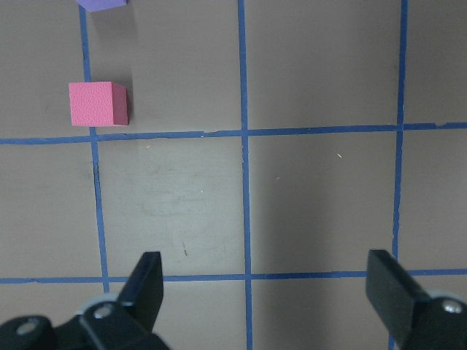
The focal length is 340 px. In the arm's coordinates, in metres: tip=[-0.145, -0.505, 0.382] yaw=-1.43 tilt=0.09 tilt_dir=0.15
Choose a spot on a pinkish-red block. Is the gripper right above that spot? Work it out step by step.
Pinkish-red block: pixel (98, 103)
Spot straight below the gripper: (252, 169)
Offset right in the picture: about -0.214 m
Offset up in the picture: about 0.100 m
Picture right, in the arm's axes = (cos(yaw), sin(yaw)) = (cos(-1.43), sin(-1.43)) = (0.140, -0.990)
Picture up, in the arm's axes = (-sin(yaw), cos(yaw)) = (0.990, 0.140)
Move = offset right * picture right + offset up * picture up = -0.214 * (0.140, -0.990) + 0.100 * (0.990, 0.140) = (0.069, 0.226) m
New position = tip + move = (-0.145, -0.505) + (0.069, 0.226) = (-0.076, -0.279) m
Distance to move = sqrt(0.069^2 + 0.226^2) = 0.236 m
Lined up (within 0.02 m)? 0.236 >= 0.02, so no
